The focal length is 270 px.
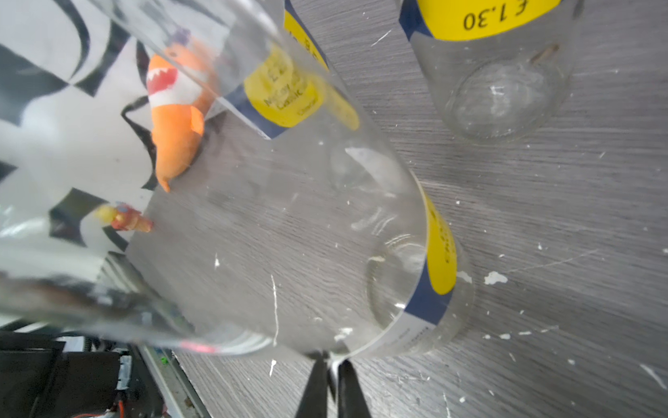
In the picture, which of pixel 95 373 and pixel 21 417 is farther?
pixel 95 373

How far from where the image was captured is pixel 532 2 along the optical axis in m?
0.09

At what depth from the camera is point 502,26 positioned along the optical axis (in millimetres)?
100

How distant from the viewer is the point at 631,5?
0.15 metres

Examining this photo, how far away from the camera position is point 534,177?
0.15m

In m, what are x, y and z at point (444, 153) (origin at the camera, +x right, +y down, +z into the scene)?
(0.077, -0.036, 0.190)

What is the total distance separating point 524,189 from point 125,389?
43.2 centimetres

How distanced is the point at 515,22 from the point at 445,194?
9.8 centimetres

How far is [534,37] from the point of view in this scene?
105 millimetres

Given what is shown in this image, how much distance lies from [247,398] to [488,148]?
0.835 feet

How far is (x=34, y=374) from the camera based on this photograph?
24.7 centimetres

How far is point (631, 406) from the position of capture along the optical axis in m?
0.11

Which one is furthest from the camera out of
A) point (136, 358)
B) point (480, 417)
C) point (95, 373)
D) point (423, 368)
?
point (136, 358)

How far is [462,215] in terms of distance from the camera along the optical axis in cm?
16.9

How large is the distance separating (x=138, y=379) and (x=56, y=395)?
66 millimetres

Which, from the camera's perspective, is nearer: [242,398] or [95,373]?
[242,398]

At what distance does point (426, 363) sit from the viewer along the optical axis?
0.15 metres

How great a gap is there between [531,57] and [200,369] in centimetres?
33.7

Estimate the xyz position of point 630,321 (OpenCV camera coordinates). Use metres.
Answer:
(0.128, 0.045, 0.114)

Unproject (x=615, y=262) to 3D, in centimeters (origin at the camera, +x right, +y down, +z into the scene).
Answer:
(13.0, 2.3, 12.3)

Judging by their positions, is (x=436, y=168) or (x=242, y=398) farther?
(x=242, y=398)

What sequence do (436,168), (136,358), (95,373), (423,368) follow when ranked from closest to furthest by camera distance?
(423,368) < (436,168) < (95,373) < (136,358)

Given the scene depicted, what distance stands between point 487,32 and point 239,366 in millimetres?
275
